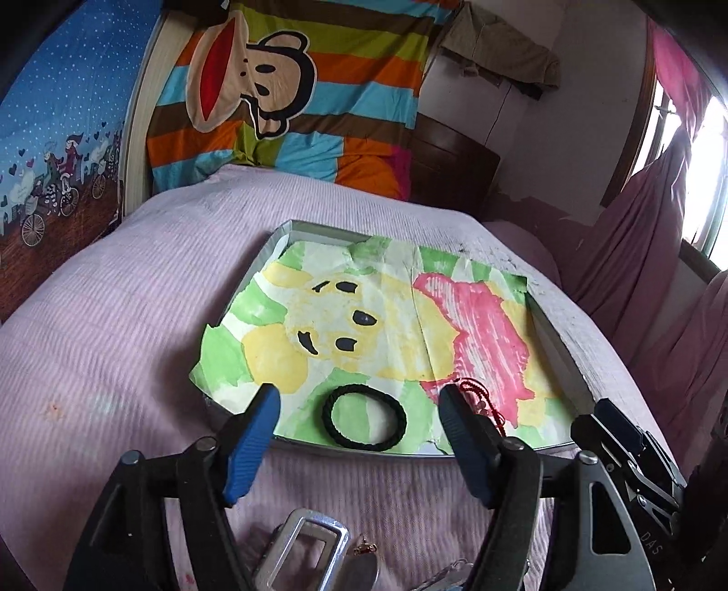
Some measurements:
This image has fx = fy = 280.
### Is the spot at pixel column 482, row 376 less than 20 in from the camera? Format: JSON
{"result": true}

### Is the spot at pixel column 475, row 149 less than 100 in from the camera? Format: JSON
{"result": true}

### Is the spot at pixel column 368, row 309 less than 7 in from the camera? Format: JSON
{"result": false}

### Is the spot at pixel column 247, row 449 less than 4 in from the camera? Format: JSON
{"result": true}

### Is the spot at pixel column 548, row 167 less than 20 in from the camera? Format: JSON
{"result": false}

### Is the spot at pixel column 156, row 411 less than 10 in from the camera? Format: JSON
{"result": true}

